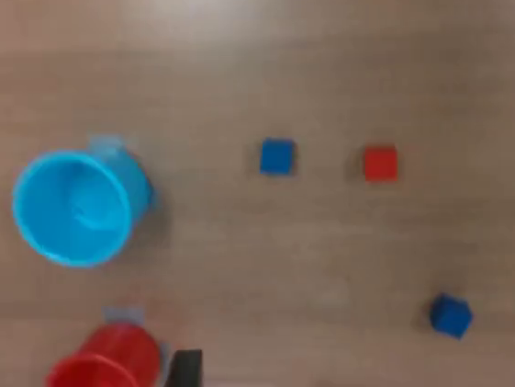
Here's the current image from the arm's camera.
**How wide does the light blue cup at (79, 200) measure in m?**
0.118

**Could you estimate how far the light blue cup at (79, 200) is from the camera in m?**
0.535

